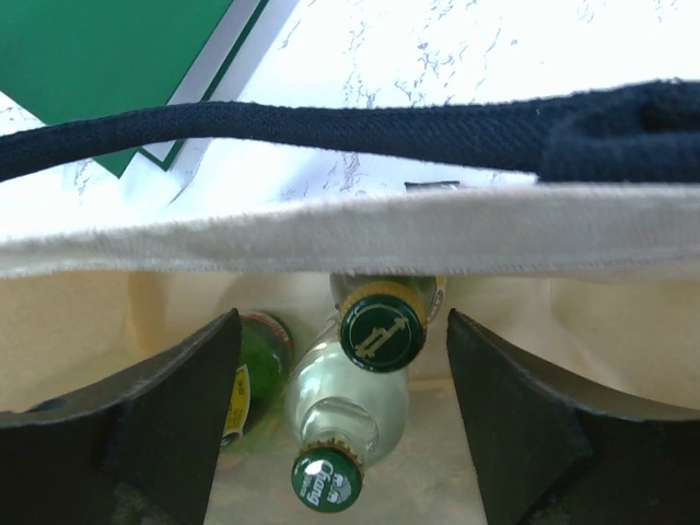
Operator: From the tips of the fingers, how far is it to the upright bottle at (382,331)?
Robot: 0.9 in
